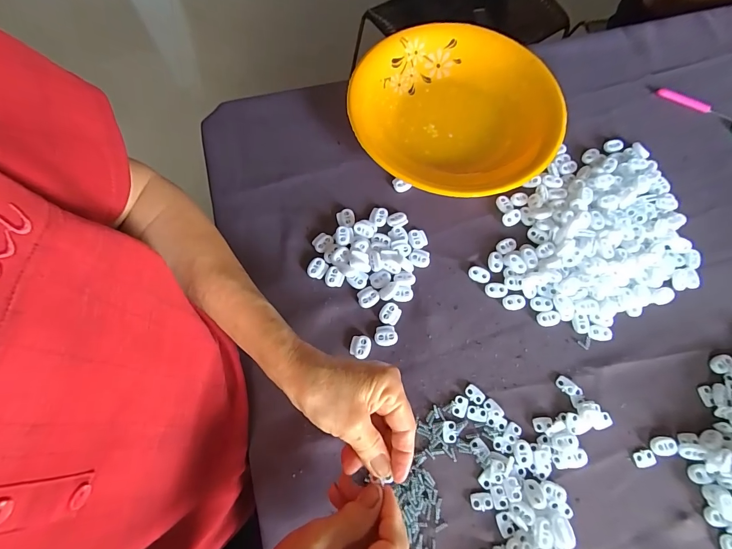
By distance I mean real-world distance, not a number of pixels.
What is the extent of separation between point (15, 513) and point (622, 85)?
27.37 inches

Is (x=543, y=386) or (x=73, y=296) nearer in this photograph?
(x=73, y=296)

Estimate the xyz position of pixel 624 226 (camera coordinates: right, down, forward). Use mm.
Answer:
(279, -52, 389)

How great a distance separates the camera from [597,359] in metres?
0.358

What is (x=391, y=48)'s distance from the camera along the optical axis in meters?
0.450

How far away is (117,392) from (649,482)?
0.430m

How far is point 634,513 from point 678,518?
0.126 feet

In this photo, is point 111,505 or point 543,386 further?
point 543,386

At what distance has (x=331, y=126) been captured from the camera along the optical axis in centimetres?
44.3

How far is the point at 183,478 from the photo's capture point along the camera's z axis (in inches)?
10.60

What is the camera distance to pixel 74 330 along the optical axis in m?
0.181

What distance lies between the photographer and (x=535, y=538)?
29.9 cm

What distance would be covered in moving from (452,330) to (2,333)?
1.058 ft

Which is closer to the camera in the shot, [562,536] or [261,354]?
[261,354]

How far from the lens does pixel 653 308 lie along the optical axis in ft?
1.222

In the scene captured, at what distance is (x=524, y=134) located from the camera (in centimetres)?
41.1

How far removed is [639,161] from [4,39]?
56.9cm

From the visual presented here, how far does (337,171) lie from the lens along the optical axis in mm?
419

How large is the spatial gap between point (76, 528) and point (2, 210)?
0.584 feet

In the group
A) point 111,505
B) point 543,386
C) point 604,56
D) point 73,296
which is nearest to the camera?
point 73,296

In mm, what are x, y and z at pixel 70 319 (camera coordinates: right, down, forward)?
(-147, 22, 179)

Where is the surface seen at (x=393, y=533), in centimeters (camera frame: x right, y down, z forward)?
(1.8, 17.3, 24.1)

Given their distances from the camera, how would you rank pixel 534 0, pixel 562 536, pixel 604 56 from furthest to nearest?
pixel 534 0 > pixel 604 56 > pixel 562 536
